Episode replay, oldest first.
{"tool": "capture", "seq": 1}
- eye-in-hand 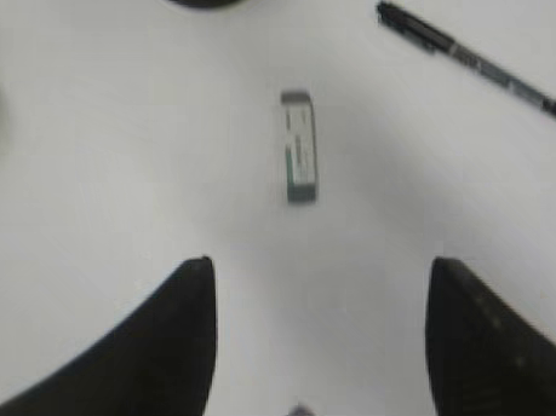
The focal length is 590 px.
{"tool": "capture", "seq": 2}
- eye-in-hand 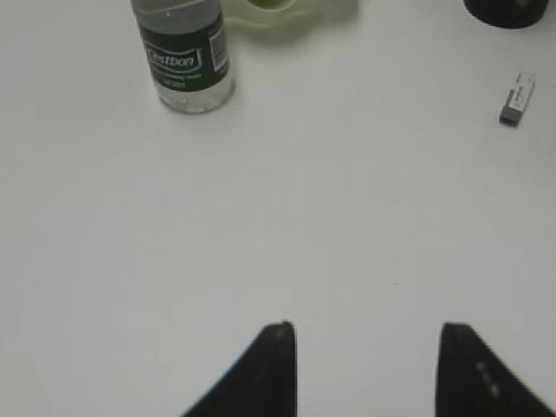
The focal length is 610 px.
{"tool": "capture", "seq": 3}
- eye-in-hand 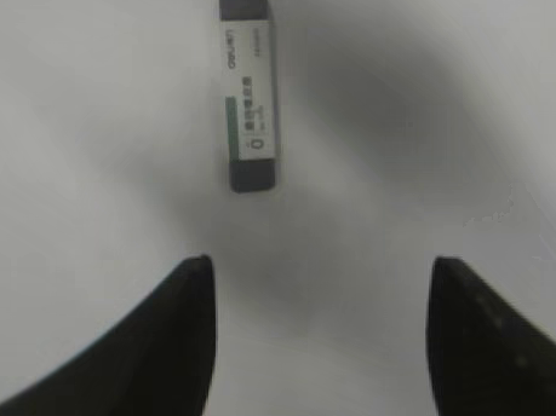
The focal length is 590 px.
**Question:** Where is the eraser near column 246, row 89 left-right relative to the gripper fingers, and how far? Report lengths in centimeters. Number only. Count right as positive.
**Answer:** -2.6

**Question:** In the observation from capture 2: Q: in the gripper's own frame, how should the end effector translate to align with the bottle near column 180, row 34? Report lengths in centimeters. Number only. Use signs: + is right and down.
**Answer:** [-12.6, -3.7]

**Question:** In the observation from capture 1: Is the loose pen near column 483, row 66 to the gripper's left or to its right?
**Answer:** right

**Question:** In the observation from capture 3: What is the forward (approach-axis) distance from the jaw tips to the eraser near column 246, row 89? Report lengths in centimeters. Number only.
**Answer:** 9.5

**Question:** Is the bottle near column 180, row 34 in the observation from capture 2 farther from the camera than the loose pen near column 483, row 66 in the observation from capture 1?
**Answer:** yes

